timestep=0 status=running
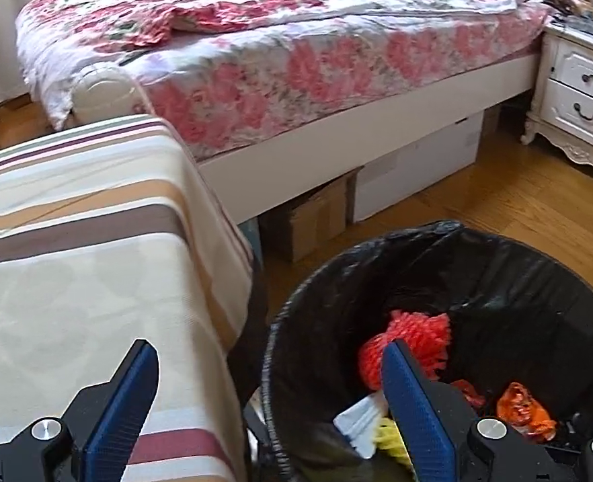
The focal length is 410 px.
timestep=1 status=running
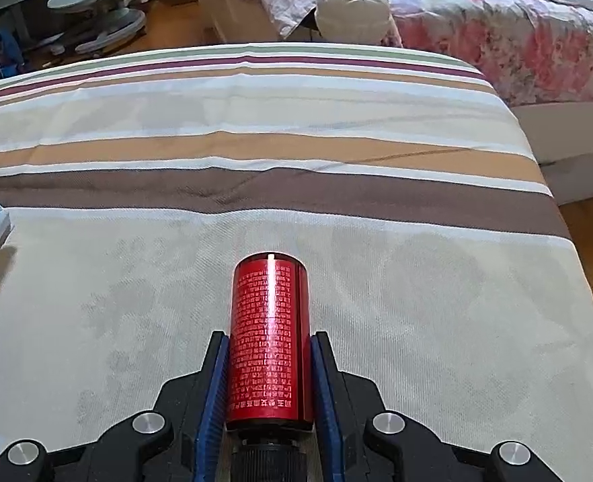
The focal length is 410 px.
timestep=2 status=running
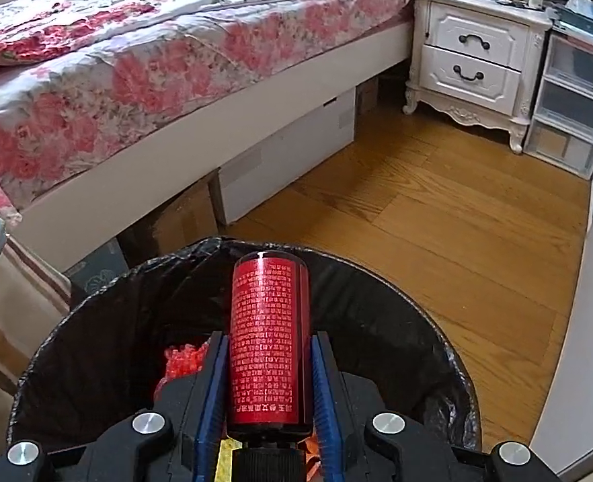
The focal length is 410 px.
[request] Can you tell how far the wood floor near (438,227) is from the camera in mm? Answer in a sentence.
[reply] The camera depth at the wood floor near (438,227) is 1155 mm.
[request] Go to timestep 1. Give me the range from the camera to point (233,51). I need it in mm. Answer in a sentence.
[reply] Seen from the camera, point (233,51) lies at a depth of 298 mm.
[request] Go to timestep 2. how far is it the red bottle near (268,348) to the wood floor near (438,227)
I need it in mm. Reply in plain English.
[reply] Straight-line distance, the red bottle near (268,348) to the wood floor near (438,227): 1133 mm.
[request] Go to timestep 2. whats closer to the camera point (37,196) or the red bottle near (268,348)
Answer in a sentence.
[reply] Between point (37,196) and the red bottle near (268,348), the one that comes first in depth is the red bottle near (268,348).
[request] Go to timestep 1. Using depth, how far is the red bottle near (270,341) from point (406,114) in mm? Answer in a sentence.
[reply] The estimated distance from point (406,114) to the red bottle near (270,341) is 176 mm.
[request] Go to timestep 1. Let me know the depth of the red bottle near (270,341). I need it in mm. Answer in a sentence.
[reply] Seen from the camera, the red bottle near (270,341) lies at a depth of 107 mm.
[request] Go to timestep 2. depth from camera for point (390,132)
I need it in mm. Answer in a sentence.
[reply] The image puts point (390,132) at a depth of 1560 mm.
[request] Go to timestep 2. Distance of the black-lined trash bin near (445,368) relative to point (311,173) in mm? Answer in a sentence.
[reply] The straight-line distance between point (311,173) and the black-lined trash bin near (445,368) is 1181 mm.
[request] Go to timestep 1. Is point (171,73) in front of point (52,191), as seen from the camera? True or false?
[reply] false
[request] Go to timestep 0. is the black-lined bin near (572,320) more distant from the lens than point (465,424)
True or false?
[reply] true
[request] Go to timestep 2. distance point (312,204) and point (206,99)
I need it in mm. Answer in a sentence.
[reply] Point (206,99) lies at a distance from point (312,204) of about 507 mm.
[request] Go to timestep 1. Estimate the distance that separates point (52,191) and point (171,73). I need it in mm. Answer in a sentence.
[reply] The actual distance between point (52,191) and point (171,73) is close to 135 mm.
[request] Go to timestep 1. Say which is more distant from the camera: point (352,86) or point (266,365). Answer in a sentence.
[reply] From the camera's viewpoint, the farther of point (352,86) and point (266,365) is point (352,86).
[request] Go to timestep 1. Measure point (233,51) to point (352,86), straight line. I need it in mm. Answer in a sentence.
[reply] Measured point to point, point (233,51) and point (352,86) are 107 mm apart.
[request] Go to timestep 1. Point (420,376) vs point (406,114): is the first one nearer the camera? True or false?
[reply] true
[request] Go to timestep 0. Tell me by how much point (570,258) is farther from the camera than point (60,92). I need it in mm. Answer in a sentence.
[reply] From the camera, point (570,258) is more distant than point (60,92) by 525 mm.
